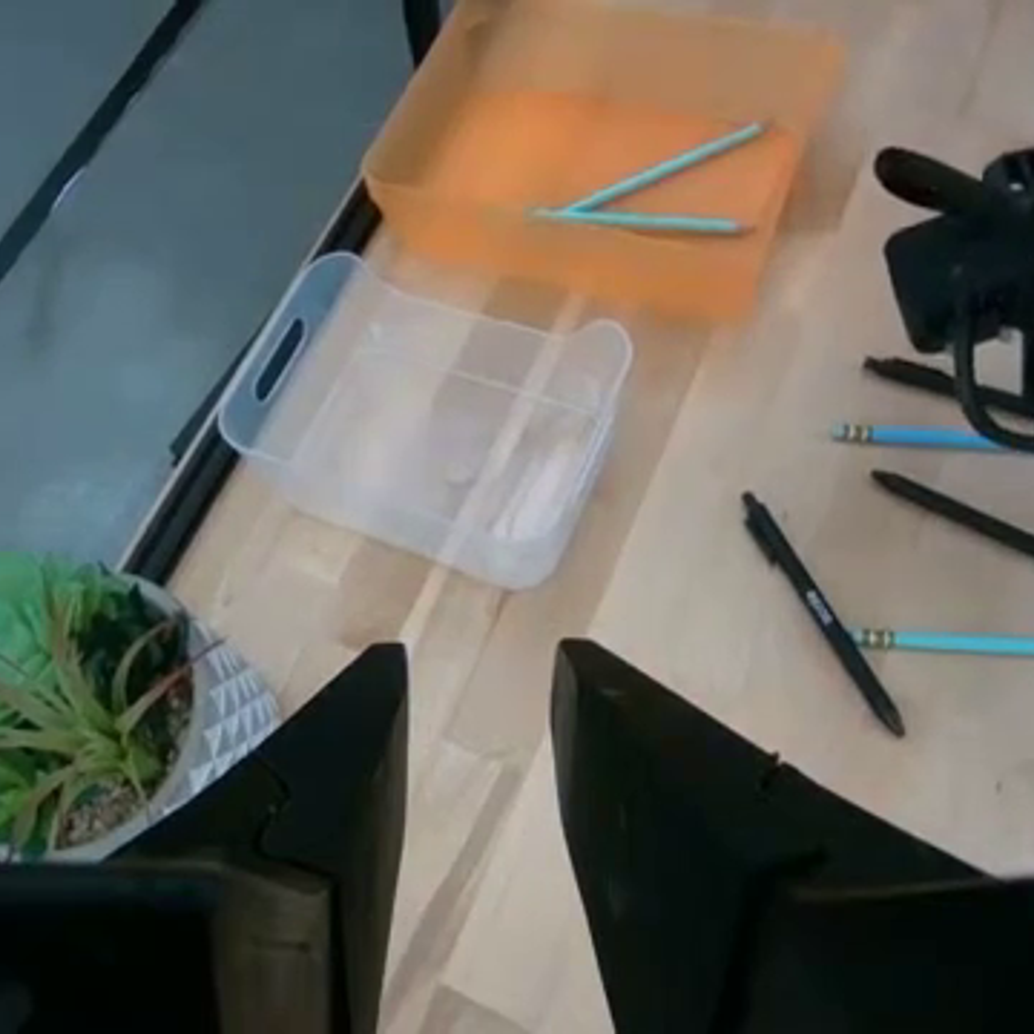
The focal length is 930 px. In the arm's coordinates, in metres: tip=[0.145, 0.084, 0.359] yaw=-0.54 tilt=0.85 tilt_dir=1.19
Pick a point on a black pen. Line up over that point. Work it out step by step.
Black pen: at (759, 518)
Spot straight below the gripper: (562, 937)
Error right in the image ≈ 0.123 m
Error up in the image ≈ 0.205 m
Image right, in the arm's axes = (cos(yaw), sin(yaw)) = (cos(-0.54), sin(-0.54)) = (0.858, -0.514)
Image up, in the arm's axes = (-sin(yaw), cos(yaw)) = (0.514, 0.858)
Move = error right * image right + error up * image up = 0.123 * (0.858, -0.514) + 0.205 * (0.514, 0.858) = (0.211, 0.113) m
Target = tip + move = (0.145, 0.084) + (0.211, 0.113) = (0.356, 0.197) m
Distance to move = sqrt(0.211^2 + 0.113^2) = 0.239 m
Lined up already (within 0.02 m)? 0.239 >= 0.02, so no
